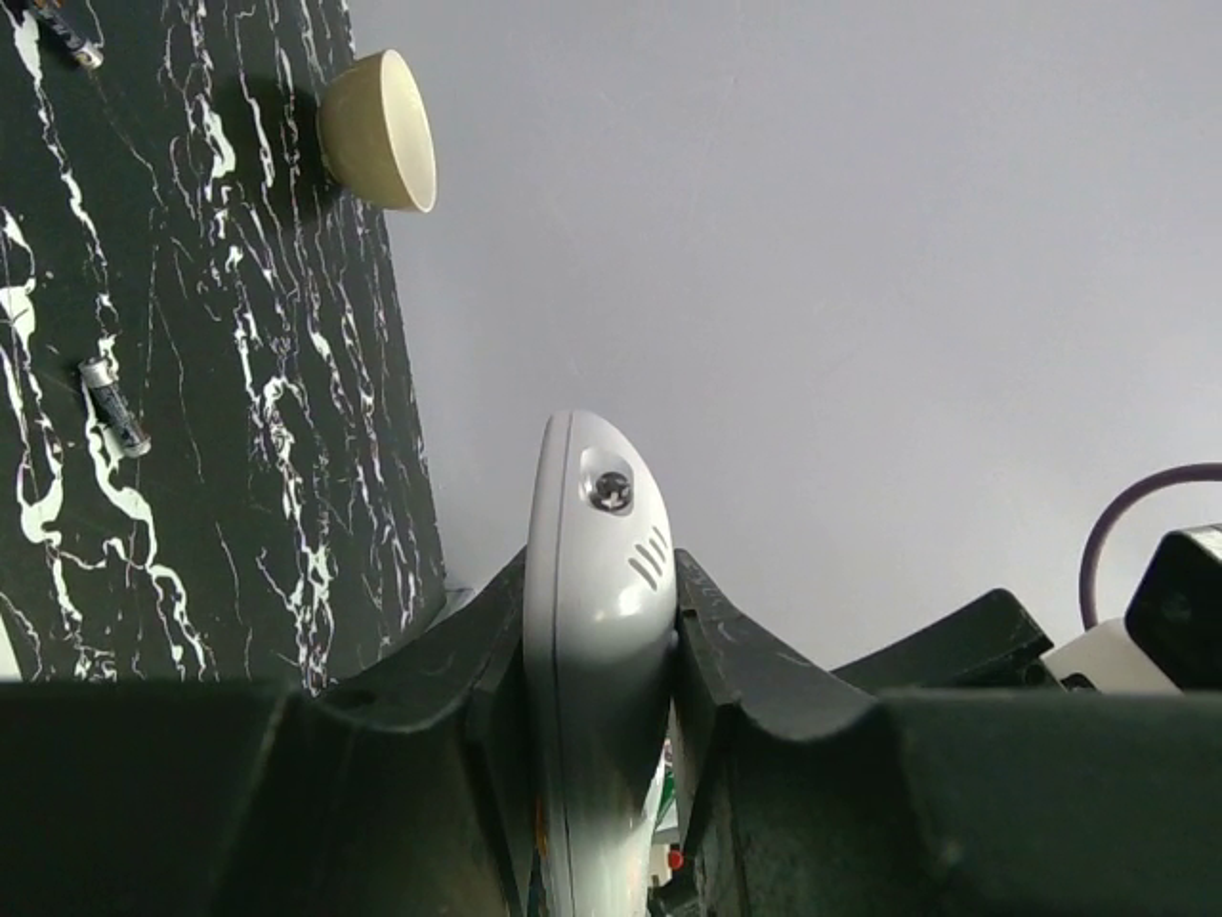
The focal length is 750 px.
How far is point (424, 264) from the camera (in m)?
0.74
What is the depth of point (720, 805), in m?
0.07
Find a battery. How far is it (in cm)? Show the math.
Pixel: (100, 377)
Endpoints: (88, 359), (140, 455)
Apparent size = sqrt((140 - 88)^2 + (455 - 359)^2) = 109 px
Actual size: about 4.3 cm
Distance from the camera = focal length * actual size / apparent size = 750 * 4.3 / 109 = 29.6 cm
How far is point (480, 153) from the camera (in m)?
0.72
